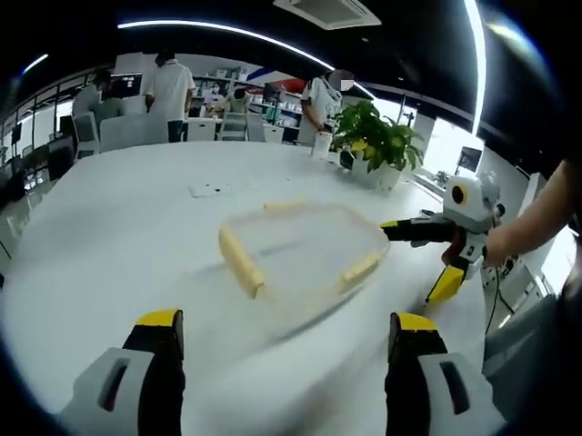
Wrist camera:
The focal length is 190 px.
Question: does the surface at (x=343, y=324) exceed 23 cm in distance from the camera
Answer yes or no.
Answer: No.

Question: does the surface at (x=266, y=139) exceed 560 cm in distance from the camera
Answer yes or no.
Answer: No.

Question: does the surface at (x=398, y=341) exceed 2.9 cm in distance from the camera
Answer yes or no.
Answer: Yes.

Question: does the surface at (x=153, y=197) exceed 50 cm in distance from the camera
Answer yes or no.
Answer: No.

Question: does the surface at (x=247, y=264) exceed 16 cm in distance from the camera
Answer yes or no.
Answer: No.

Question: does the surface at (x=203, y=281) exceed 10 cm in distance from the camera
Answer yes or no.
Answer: Yes.

